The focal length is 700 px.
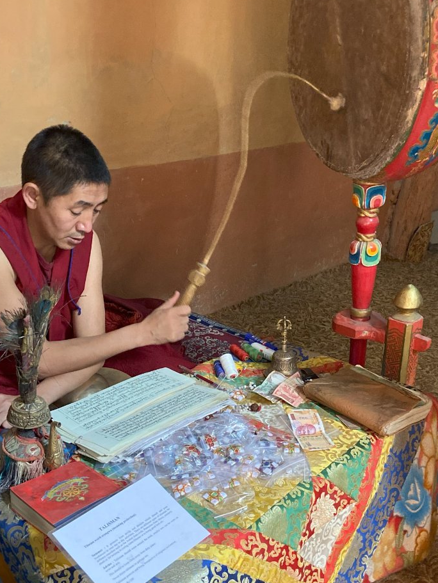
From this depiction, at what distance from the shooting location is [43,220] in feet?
5.77

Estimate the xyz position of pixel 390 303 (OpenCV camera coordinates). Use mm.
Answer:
(877, 62, 3599)

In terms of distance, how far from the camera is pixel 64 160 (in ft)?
5.49

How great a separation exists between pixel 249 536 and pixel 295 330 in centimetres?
200

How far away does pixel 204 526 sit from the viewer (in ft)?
4.07

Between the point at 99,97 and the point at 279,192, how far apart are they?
120 centimetres

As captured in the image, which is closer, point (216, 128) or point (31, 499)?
point (31, 499)

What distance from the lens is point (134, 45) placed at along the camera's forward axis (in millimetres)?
2604

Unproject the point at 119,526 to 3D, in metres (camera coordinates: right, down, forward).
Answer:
(-0.17, 0.41, 1.19)

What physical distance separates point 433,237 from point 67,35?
111 inches

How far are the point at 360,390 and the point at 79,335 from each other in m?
0.85

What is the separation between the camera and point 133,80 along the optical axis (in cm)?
264

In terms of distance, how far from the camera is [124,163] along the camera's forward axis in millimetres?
2717

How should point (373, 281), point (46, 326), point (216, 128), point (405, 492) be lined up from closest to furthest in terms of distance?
1. point (46, 326)
2. point (405, 492)
3. point (373, 281)
4. point (216, 128)

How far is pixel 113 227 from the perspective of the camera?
2726 millimetres

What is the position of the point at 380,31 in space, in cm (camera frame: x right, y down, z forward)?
(40, -64, 179)

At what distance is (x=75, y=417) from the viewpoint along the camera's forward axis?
150cm

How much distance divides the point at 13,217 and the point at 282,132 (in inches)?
73.4

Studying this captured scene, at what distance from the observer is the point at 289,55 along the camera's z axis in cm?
216

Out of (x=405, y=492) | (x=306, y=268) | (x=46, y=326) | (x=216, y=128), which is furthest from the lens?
(x=306, y=268)

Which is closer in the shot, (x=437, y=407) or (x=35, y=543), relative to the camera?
(x=35, y=543)

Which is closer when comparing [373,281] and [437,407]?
[437,407]

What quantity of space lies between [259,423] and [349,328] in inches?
23.9
